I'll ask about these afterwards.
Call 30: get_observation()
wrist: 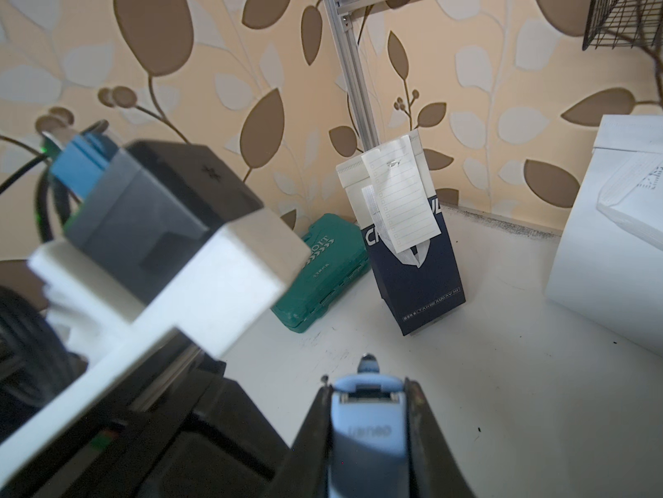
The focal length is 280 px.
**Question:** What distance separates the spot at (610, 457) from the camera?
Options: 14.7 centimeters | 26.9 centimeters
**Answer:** 26.9 centimeters

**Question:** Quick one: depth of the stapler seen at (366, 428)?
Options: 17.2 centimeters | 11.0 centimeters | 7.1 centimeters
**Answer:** 7.1 centimeters

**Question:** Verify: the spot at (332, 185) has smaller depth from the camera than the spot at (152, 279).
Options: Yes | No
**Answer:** No

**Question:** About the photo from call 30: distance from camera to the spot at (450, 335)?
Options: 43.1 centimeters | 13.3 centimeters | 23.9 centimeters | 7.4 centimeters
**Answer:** 43.1 centimeters

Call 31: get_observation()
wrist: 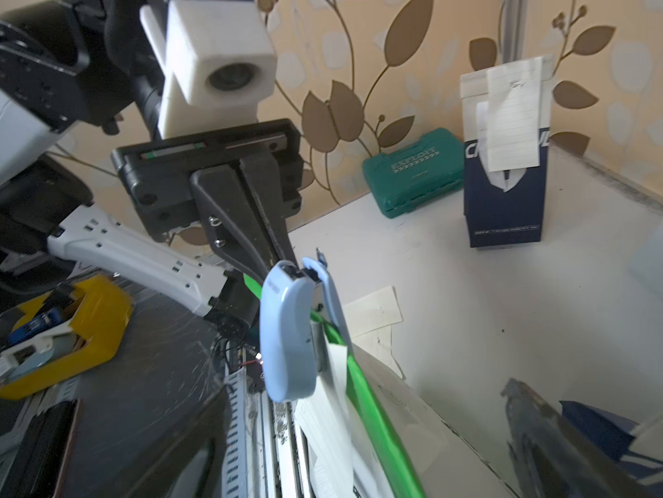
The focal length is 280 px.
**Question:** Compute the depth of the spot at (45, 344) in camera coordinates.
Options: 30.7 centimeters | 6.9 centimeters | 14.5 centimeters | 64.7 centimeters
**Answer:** 64.7 centimeters

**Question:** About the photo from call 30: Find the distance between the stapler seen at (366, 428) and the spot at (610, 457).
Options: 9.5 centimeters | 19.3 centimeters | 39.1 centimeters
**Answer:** 39.1 centimeters

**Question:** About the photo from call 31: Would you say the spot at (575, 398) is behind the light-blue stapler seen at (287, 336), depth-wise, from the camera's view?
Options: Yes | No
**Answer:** Yes

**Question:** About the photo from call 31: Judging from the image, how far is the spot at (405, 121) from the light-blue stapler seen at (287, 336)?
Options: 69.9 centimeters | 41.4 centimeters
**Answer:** 69.9 centimeters

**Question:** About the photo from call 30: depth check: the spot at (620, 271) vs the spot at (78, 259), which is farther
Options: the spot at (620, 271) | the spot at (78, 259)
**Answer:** the spot at (620, 271)

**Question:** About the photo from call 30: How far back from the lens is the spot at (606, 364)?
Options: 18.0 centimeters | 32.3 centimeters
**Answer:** 32.3 centimeters

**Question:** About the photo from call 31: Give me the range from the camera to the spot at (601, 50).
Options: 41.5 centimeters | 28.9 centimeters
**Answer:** 41.5 centimeters

